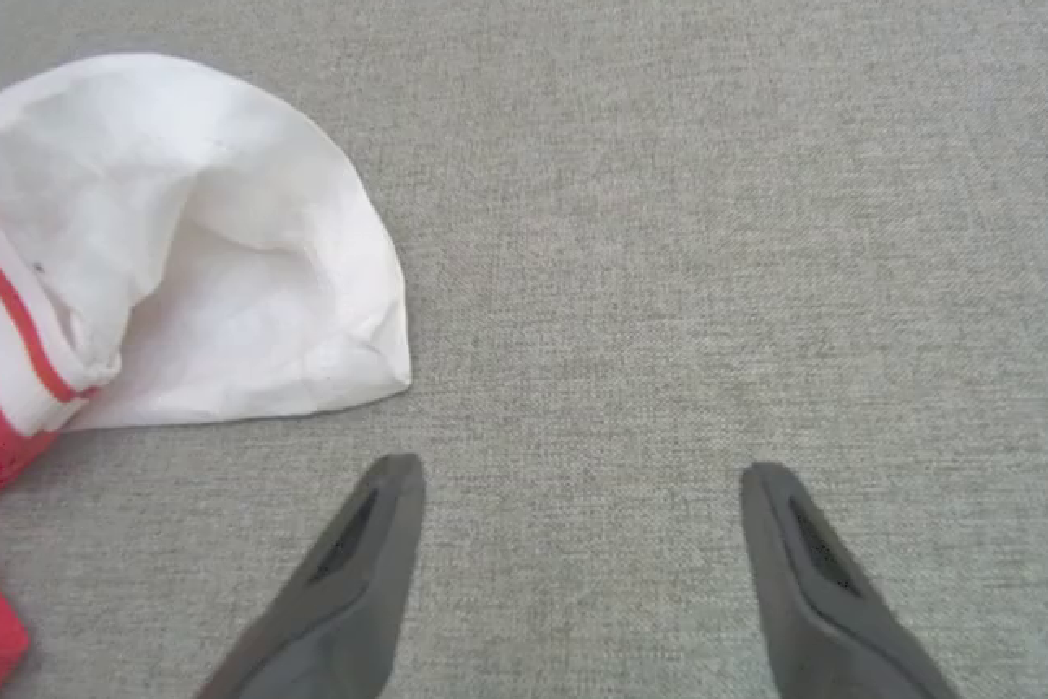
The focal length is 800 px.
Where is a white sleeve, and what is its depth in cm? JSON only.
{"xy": [194, 249], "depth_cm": 16.8}
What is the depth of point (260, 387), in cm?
16.0
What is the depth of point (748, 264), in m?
0.160
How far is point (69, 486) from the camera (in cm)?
16.3
